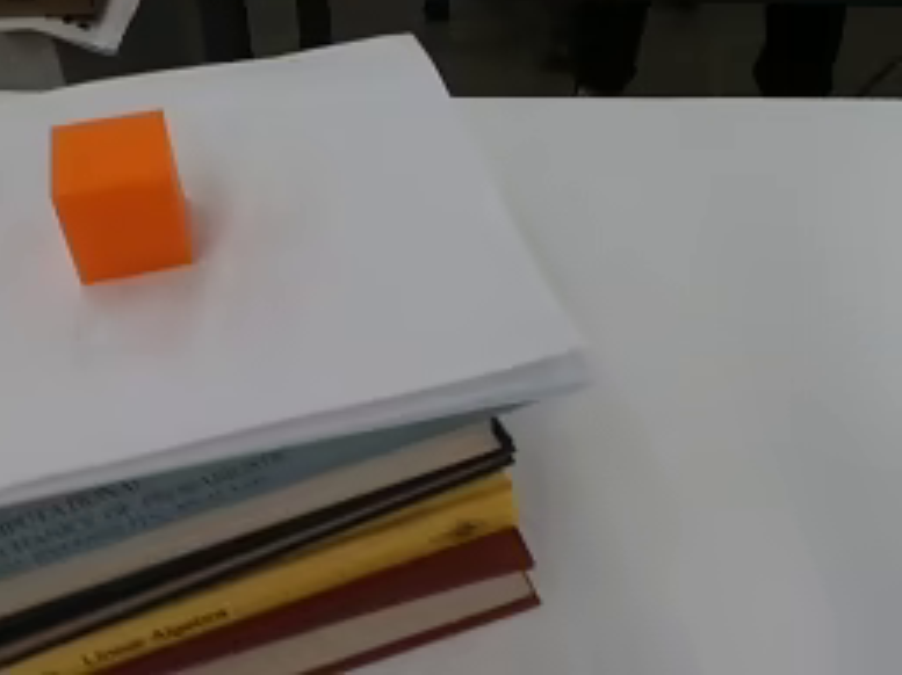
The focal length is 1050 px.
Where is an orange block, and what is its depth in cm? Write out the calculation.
Pixel: (120, 196)
Edge pixels: (58, 208), (177, 184)
Span in the image = sqrt((177 - 58)^2 + (208 - 184)^2) = 121 px
True span ≈ 3.9 cm
Depth = focal length * true span / span in the image = 1050 * 3.9 / 121 = 33.8 cm
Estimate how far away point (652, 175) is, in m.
0.656
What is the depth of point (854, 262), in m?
0.590
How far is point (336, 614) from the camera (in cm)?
40.6
